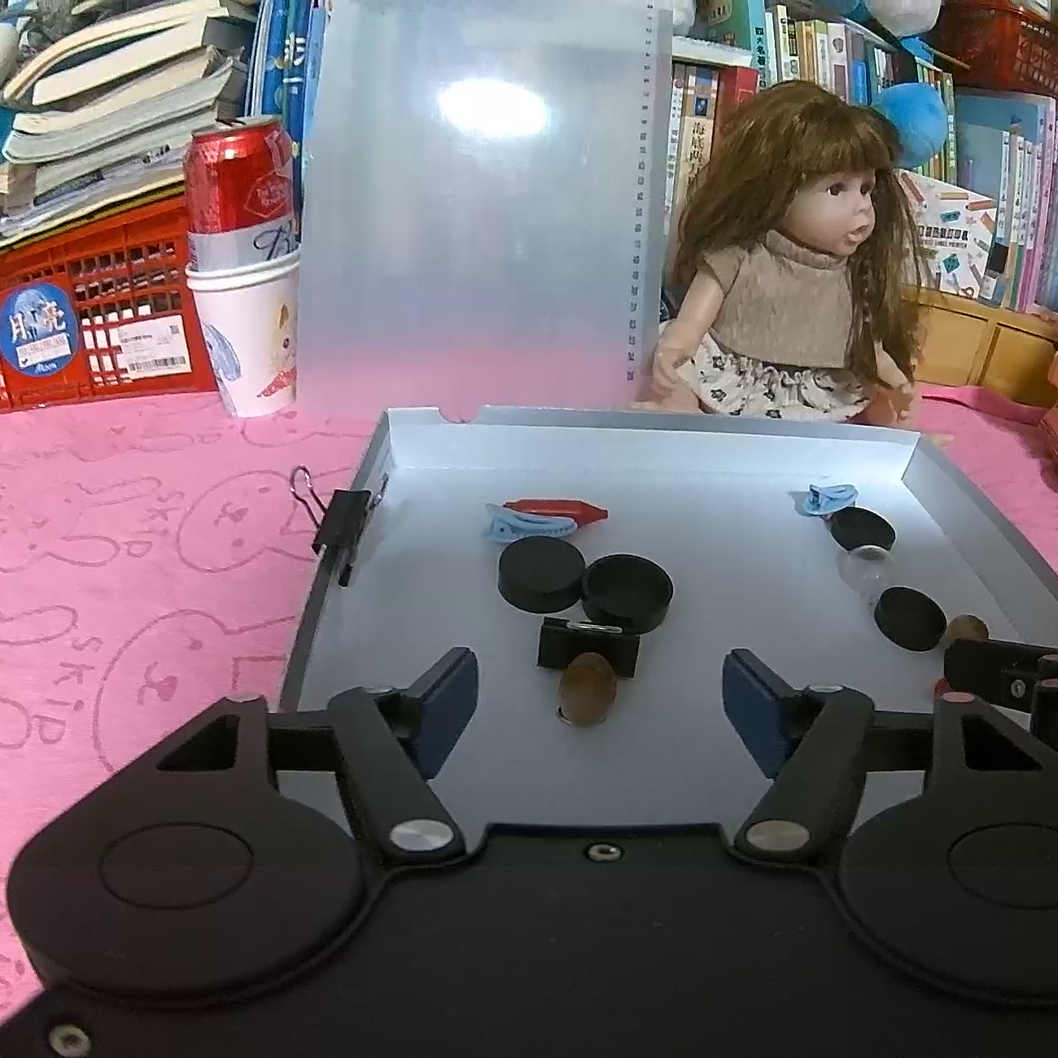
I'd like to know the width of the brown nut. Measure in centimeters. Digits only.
2
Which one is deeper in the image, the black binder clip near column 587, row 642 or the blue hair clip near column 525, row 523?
blue hair clip
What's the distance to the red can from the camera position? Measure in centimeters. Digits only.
25
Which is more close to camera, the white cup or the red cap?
red cap
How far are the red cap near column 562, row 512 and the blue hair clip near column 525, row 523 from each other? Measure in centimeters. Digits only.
2
